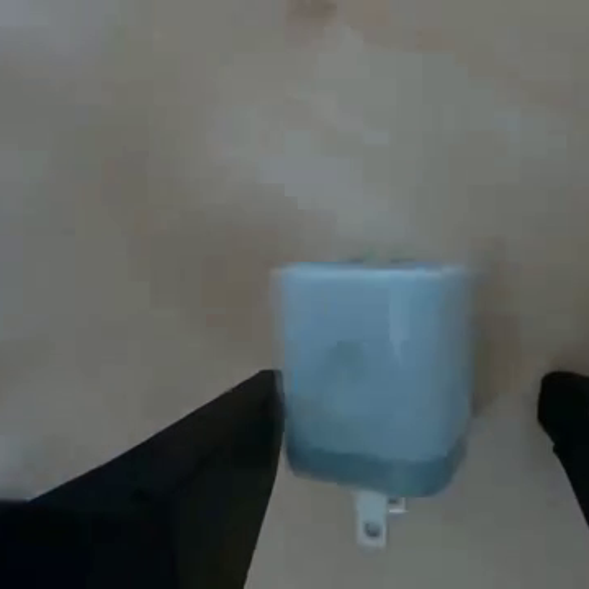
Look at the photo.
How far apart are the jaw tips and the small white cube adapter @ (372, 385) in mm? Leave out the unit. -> 19
